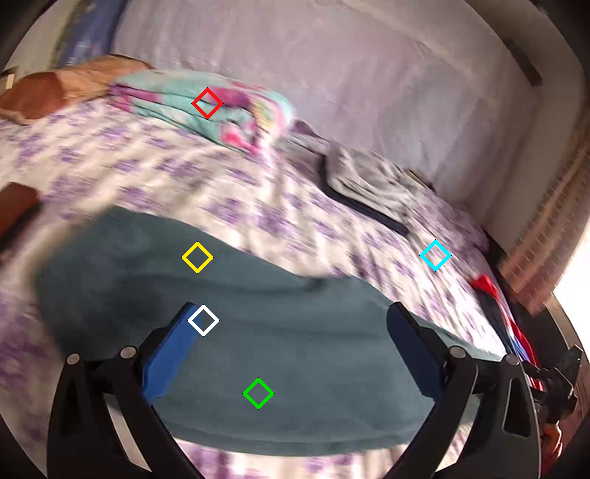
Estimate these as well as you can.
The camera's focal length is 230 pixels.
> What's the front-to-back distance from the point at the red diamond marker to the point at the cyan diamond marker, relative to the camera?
approx. 6.6 inches
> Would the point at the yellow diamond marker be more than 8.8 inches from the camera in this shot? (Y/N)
N
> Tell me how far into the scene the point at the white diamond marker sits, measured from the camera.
approx. 5.2 inches
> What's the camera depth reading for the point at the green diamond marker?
approx. 4.6 inches
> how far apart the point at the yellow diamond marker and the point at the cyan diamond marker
approx. 23.8 inches
